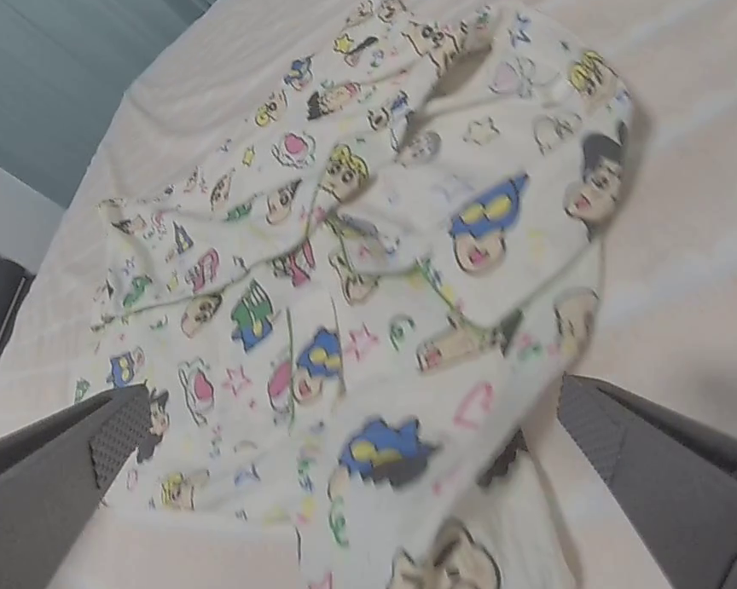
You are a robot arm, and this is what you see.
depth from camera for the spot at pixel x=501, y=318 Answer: 20.7 centimeters.
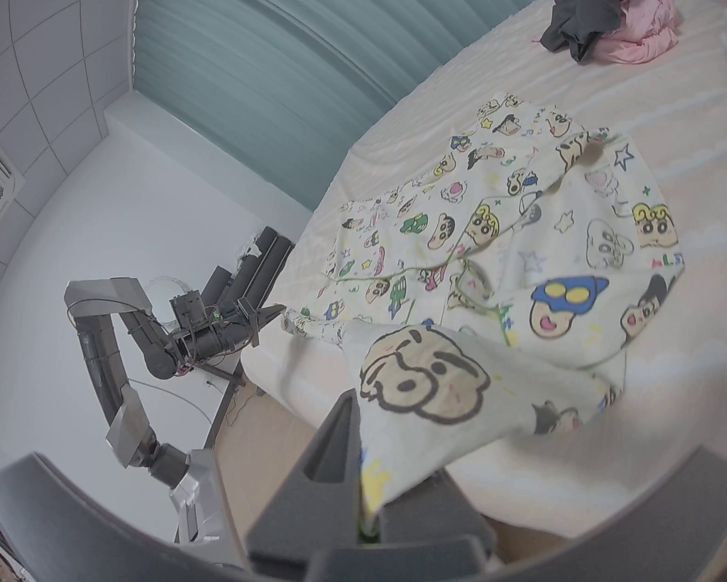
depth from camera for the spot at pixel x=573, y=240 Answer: 14.7 centimeters.
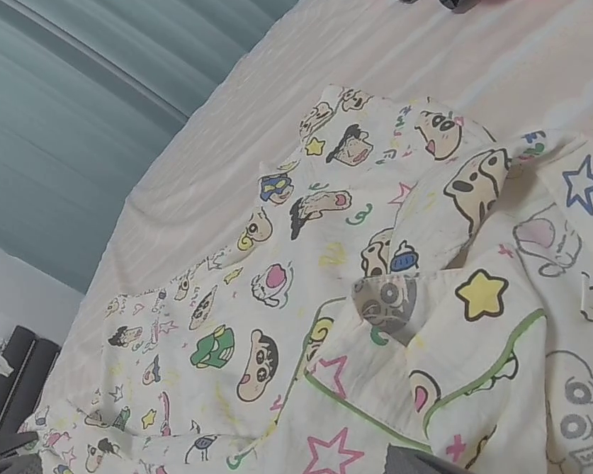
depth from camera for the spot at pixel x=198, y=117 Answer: 115.9 centimeters.
